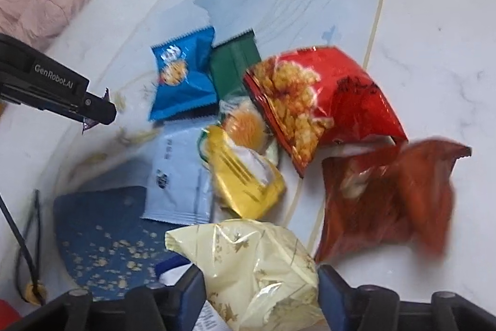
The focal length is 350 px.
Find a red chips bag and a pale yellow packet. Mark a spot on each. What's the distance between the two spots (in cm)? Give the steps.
Red chips bag: pixel (317, 95), depth ≈ 20.0 cm
Pale yellow packet: pixel (256, 260), depth ≈ 13.3 cm
Gap across the image ≈ 9.0 cm
Depth gap = 20.0 - 13.3 = 6.7 cm
Total distance = sqrt(gap across the image^2 + depth gap^2) = sqrt(9.0^2 + 6.7^2) = 11.2 cm
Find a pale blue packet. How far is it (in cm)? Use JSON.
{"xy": [175, 175], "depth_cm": 25.7}
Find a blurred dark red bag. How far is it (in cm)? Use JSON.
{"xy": [388, 193], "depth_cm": 17.7}
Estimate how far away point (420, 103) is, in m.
0.253
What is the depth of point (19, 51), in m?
0.147
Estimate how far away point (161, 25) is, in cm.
38.3
